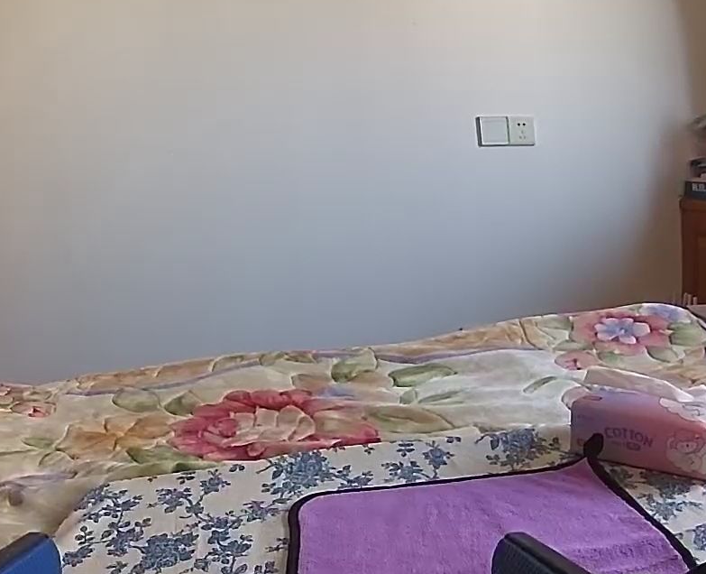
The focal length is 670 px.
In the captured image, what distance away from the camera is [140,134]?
5.775 feet

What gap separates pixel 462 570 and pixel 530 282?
1590mm

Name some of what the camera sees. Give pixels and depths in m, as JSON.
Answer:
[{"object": "blue-flowered cloth", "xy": [166, 543], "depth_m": 0.511}, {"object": "floral quilt", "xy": [256, 408], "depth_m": 0.921}, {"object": "pink tissue box", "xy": [648, 430], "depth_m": 0.582}, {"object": "purple towel", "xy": [445, 543], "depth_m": 0.479}]

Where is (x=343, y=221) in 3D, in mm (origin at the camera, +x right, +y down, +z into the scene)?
(-26, -182, 1864)

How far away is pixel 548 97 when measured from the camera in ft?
6.178

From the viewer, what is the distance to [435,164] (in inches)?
73.74

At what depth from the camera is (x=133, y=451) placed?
0.775m

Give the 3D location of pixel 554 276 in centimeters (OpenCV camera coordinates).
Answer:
(60.5, -4.2, 195.7)

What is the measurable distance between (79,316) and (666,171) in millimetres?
1835

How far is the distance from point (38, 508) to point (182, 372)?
1.500 feet

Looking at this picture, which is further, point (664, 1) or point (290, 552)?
point (664, 1)

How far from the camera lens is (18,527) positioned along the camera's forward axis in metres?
0.571

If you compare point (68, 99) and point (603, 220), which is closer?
point (68, 99)

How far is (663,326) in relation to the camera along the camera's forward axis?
1115 millimetres

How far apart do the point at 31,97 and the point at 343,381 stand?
1319 mm

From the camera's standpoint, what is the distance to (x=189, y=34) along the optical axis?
68.39 inches

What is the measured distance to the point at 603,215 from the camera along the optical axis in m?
1.948

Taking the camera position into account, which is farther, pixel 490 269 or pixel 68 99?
pixel 490 269
